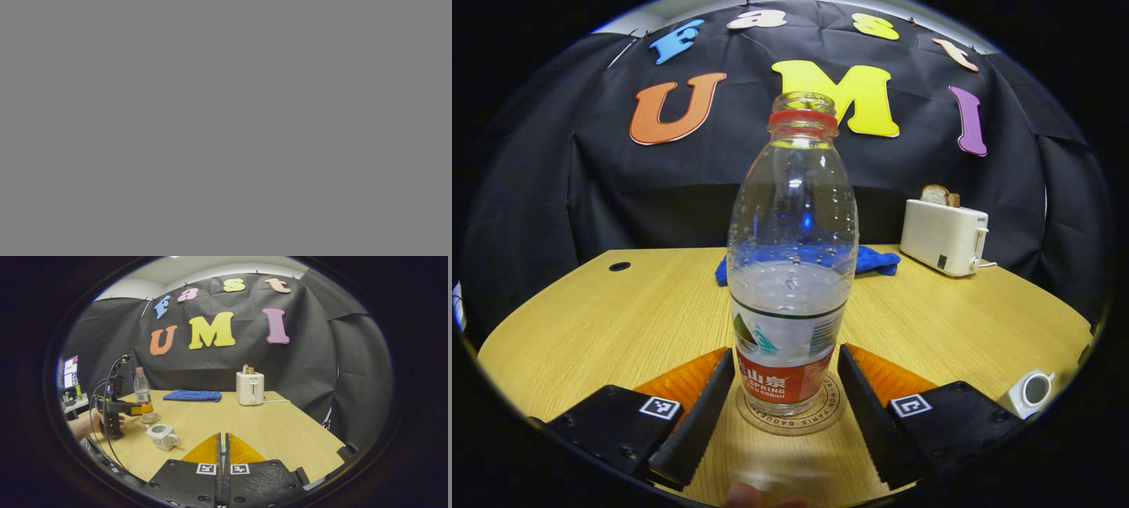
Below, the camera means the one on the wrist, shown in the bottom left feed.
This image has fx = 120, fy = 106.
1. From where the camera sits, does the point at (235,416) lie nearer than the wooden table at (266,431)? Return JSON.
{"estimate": false}
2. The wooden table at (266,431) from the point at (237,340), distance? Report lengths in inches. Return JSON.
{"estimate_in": 24.9}
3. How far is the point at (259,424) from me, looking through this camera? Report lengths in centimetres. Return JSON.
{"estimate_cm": 33.3}
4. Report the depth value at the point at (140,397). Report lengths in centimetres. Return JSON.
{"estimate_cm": 31.6}
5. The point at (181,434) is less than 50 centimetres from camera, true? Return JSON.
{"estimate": true}
